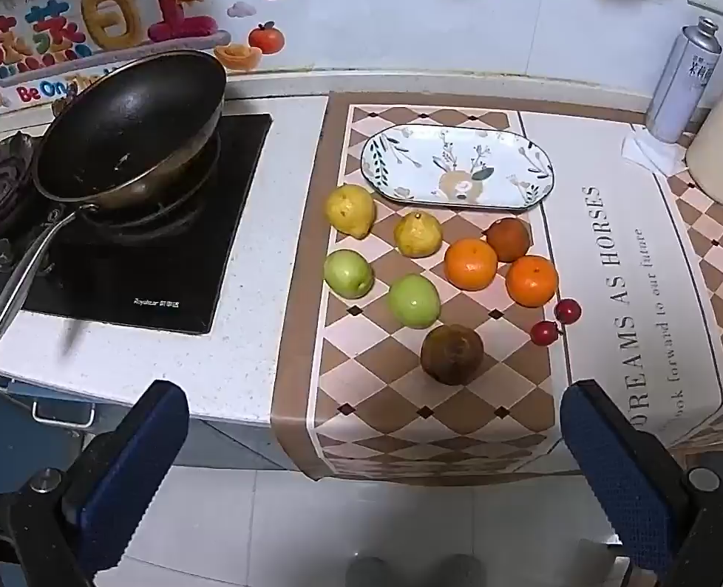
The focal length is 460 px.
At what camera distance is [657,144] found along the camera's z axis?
0.643 m

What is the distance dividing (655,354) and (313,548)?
967mm

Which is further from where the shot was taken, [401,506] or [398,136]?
[401,506]

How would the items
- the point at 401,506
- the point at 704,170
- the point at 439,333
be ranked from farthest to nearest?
1. the point at 401,506
2. the point at 704,170
3. the point at 439,333

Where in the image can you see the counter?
[252, 385]

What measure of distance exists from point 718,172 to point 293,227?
0.681 meters

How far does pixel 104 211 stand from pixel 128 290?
0.113 metres

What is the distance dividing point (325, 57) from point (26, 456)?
1209 millimetres

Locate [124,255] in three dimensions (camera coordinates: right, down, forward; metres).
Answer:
(-0.338, -0.047, 0.583)

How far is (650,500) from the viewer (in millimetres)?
66

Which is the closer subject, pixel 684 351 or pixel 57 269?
pixel 684 351

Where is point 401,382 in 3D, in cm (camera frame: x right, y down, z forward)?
(4.3, 9.7, 48.6)

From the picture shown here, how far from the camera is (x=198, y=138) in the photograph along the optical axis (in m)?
0.497

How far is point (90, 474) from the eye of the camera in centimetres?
7.1

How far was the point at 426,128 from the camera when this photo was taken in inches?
25.56

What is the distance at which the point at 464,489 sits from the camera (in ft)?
3.654

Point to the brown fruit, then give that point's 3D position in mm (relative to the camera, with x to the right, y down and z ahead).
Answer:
(452, 355), at (90, 63, 446)

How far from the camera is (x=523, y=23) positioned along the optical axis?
592 mm

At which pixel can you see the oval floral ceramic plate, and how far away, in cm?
(457, 167), 62.8 cm

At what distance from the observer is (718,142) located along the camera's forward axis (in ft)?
1.733
